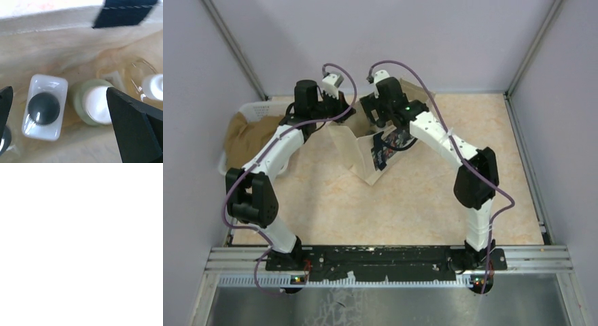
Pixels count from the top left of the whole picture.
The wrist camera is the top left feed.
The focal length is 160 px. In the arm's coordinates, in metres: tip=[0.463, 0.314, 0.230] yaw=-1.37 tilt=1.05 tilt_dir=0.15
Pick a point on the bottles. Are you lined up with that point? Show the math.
Bottles: pixel (44, 107)
Spot straight below the gripper: (57, 90)
Offset right in the picture ≈ -0.015 m
Offset up in the picture ≈ -0.017 m
Picture right, in the arm's axes = (cos(yaw), sin(yaw)) = (cos(-1.37), sin(-1.37)) = (0.199, -0.980)
Picture up, in the arm's axes = (-sin(yaw), cos(yaw)) = (0.980, 0.199)
Move = offset right × picture right + offset up × picture up = -0.015 × (0.199, -0.980) + (-0.017) × (0.980, 0.199) = (-0.020, 0.011) m
Goal = tip + move = (0.463, 0.314) + (-0.020, 0.011) = (0.443, 0.325) m
Length of the move = √((-0.020)² + 0.011²) = 0.023 m
Lined up (within 0.02 m)? 0.023 ≥ 0.02, so no
